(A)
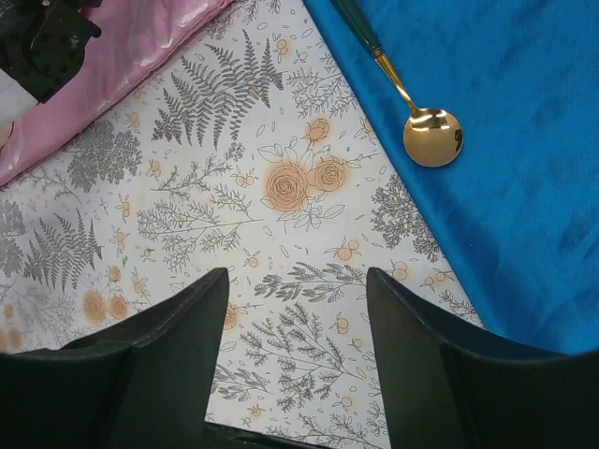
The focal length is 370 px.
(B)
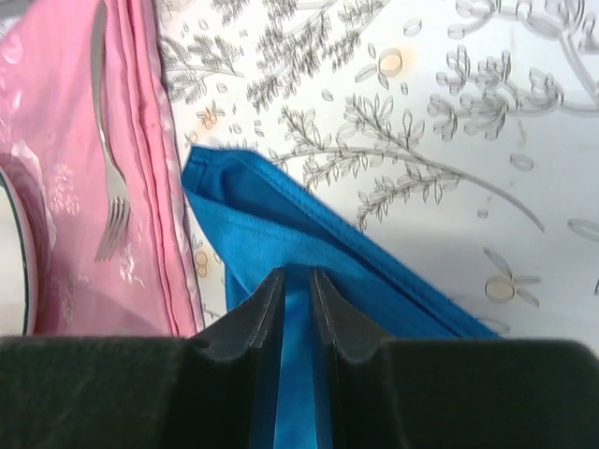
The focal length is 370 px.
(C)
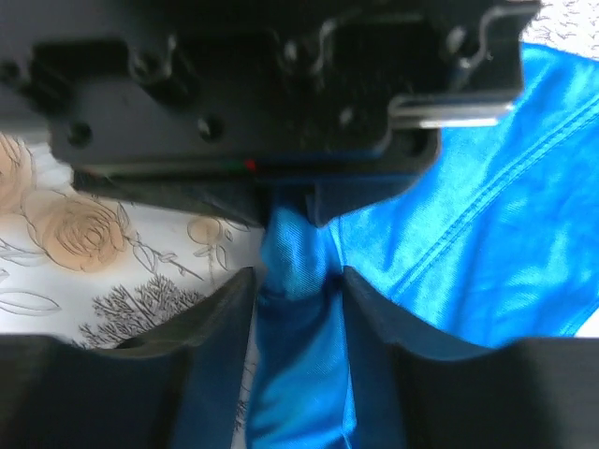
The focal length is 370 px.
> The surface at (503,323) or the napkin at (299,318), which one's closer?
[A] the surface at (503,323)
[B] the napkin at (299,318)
[B] the napkin at (299,318)
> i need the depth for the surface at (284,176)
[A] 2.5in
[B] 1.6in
[A] 2.5in
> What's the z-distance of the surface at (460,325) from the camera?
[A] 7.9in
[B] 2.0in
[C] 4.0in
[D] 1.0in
[A] 7.9in
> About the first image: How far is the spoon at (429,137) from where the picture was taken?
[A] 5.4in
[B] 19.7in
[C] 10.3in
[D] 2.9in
[C] 10.3in
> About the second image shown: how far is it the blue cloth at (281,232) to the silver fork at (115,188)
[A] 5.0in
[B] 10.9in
[A] 5.0in
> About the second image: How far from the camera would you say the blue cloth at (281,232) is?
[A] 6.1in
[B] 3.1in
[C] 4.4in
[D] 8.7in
[A] 6.1in
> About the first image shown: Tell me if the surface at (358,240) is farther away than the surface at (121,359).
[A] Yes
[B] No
[A] Yes
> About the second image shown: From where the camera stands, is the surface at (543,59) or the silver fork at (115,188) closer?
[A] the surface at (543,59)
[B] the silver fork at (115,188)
[A] the surface at (543,59)
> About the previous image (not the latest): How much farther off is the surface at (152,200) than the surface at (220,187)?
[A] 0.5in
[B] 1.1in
[B] 1.1in
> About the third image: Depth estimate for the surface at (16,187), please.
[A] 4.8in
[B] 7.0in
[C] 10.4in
[A] 4.8in
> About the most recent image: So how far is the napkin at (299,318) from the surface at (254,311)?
0.8in
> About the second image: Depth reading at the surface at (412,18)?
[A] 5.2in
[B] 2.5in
[A] 5.2in
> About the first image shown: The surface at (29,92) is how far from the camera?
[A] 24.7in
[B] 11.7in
[B] 11.7in
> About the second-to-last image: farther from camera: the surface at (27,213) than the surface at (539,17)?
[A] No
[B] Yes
[B] Yes
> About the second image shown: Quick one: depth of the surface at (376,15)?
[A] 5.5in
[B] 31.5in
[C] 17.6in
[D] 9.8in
[A] 5.5in
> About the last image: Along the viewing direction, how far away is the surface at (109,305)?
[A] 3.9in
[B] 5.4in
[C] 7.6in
[B] 5.4in
